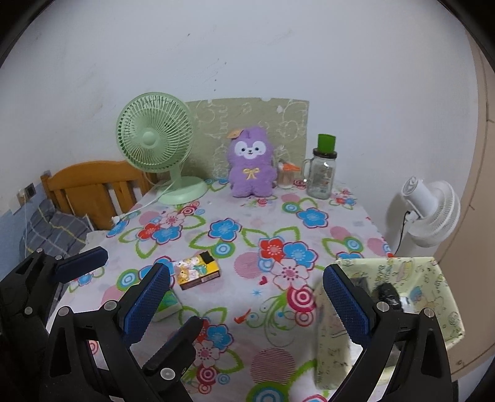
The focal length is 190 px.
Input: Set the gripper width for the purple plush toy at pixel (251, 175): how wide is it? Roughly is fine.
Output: 5 inches.
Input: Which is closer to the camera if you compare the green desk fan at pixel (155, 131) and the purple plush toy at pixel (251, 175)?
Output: The green desk fan.
